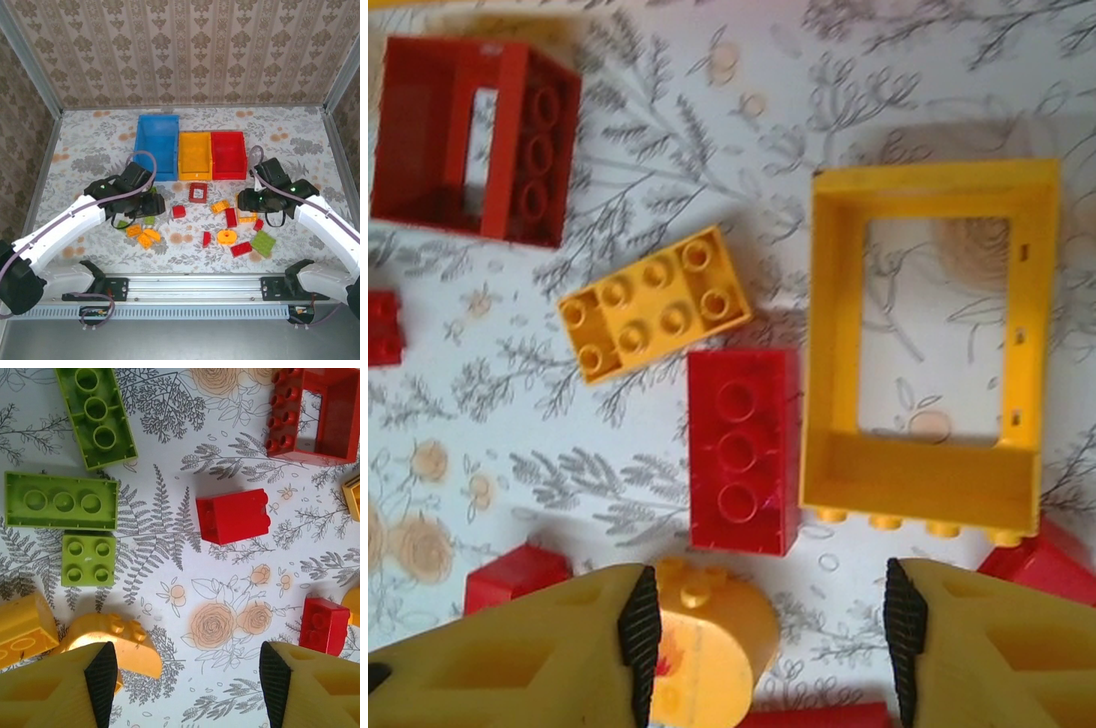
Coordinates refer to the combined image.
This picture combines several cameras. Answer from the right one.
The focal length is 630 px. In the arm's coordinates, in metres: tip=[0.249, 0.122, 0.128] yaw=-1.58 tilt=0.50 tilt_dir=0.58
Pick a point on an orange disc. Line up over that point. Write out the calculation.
Orange disc: pixel (710, 658)
Spot straight below the gripper: (870, 454)
Gap right in the image ≈ -0.046 m
Gap up in the image ≈ -0.060 m
Image right, in the arm's axes = (cos(yaw), sin(yaw)) = (cos(-1.58), sin(-1.58)) = (-0.009, -1.000)
Image up, in the arm's axes = (-sin(yaw), cos(yaw)) = (1.000, -0.009)
Move = gap right × image right + gap up × image up = -0.046 × (-0.009, -1.000) + (-0.060) × (1.000, -0.009) = (-0.060, 0.047) m
Goal = tip + move = (0.249, 0.122) + (-0.060, 0.047) = (0.189, 0.169) m
Distance to move = √((-0.060)² + 0.047²) = 0.076 m
Lined up already (within 0.02 m)? 0.076 ≥ 0.02, so no
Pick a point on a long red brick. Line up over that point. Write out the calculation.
Long red brick: pixel (742, 446)
Spot straight below the gripper: (870, 454)
Gap right in the image ≈ -0.038 m
Gap up in the image ≈ 0.004 m
Image right, in the arm's axes = (cos(yaw), sin(yaw)) = (cos(-1.58), sin(-1.58)) = (-0.009, -1.000)
Image up, in the arm's axes = (-sin(yaw), cos(yaw)) = (1.000, -0.009)
Move = gap right × image right + gap up × image up = -0.038 × (-0.009, -1.000) + 0.004 × (1.000, -0.009) = (0.004, 0.038) m
Goal = tip + move = (0.249, 0.122) + (0.004, 0.038) = (0.253, 0.160) m
Distance to move = √(0.004² + 0.038²) = 0.038 m
Lined up already (within 0.02 m)? 0.038 ≥ 0.02, so no
